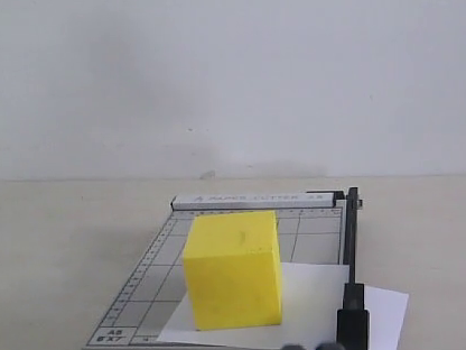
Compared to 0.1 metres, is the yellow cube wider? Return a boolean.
False
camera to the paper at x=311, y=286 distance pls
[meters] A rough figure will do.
Approximately 0.42 metres.
